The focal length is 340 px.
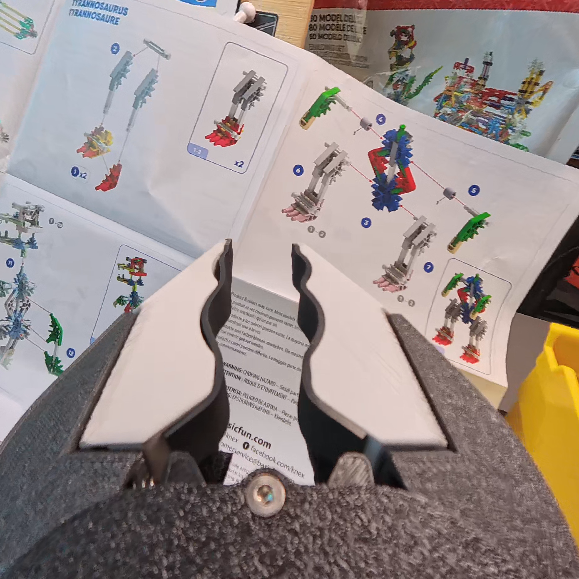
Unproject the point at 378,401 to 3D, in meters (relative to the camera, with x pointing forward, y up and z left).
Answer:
(0.073, -0.024, -0.019)

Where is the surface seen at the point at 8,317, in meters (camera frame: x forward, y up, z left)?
(0.231, -0.021, 0.207)

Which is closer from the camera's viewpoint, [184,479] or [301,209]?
[184,479]

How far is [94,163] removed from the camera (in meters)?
0.214

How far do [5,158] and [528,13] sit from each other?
34.7 cm

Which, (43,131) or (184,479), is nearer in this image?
(184,479)

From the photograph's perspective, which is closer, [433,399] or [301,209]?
[433,399]

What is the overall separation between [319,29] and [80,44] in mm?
208

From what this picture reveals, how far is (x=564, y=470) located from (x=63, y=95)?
0.346 meters

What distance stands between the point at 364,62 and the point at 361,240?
18.6 centimetres

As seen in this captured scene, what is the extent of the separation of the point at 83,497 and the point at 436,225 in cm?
22.7

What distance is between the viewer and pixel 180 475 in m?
0.057

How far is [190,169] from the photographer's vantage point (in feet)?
0.666

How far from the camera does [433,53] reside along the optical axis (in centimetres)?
24.8

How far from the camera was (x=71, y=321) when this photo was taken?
0.226m

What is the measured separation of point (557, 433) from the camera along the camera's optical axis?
167 millimetres

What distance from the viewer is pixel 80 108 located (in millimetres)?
212

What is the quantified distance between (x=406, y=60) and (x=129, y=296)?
275 mm

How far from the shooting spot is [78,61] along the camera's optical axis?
211mm

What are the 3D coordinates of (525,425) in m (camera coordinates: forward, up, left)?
(0.202, -0.076, -0.131)

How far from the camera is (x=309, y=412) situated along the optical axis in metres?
0.073
